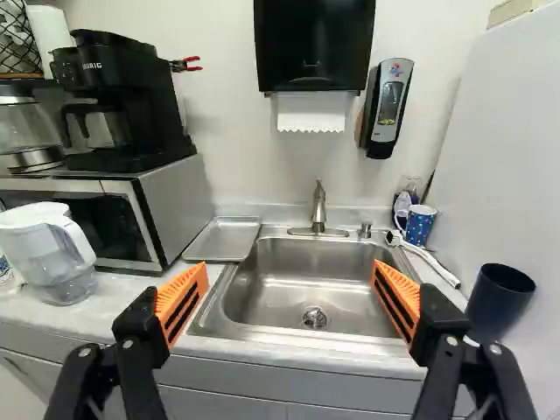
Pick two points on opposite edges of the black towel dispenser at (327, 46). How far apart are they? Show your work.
Real span ~ 28.9 cm
Edge pixels: (255, 46), (371, 46)
Span in pixels = 371 - 255 = 116 px
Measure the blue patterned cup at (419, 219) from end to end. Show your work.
Real span ~ 15.1 cm
Edge pixels: (411, 244), (424, 205)
Span in pixels = sqrt((424 - 411)**2 + (244 - 205)**2) = 41 px
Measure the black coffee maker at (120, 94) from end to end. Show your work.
Real span ~ 32.0 cm
Edge pixels: (111, 34), (133, 172)
Span in pixels = sqrt((133 - 111)**2 + (172 - 34)**2) = 140 px
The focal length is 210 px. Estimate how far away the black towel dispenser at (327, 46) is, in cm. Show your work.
Distance = focal length * real span / span in pixels = 210 * 28.9 / 116 = 52.3 cm
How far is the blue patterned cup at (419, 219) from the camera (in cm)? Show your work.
Distance = focal length * real span / span in pixels = 210 * 15.1 / 41 = 77.3 cm
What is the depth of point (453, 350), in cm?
9.9
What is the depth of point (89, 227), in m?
0.597
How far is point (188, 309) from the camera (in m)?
0.151
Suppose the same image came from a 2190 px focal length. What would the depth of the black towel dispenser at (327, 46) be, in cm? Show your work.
Distance = focal length * real span / span in pixels = 2190 * 28.9 / 116 = 545.6 cm
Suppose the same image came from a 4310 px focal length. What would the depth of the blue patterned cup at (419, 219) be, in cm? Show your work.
Distance = focal length * real span / span in pixels = 4310 * 15.1 / 41 = 1587.3 cm
